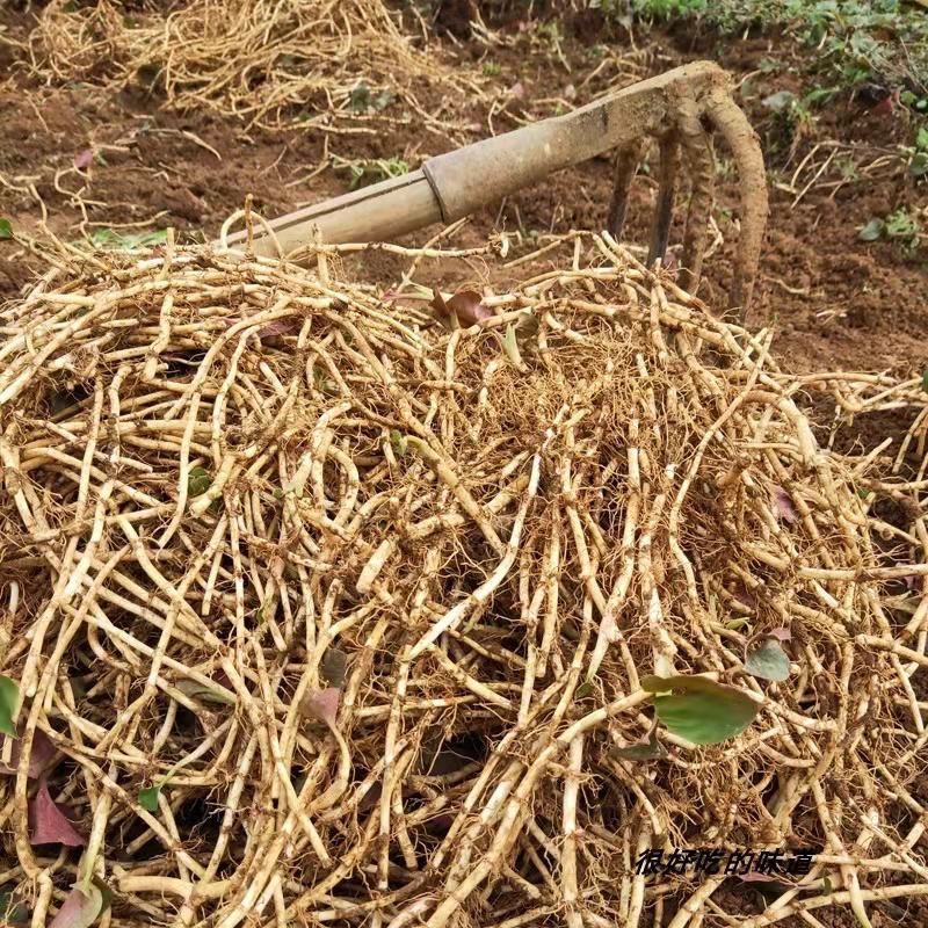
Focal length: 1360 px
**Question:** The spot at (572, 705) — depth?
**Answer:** 75.5 centimetres

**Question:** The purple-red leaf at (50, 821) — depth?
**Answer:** 74.1 centimetres

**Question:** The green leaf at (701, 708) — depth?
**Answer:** 72.4 centimetres

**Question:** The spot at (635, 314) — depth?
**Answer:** 89.3 centimetres

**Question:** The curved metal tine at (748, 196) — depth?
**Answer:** 106.3 centimetres

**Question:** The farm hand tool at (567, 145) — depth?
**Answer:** 109.9 centimetres

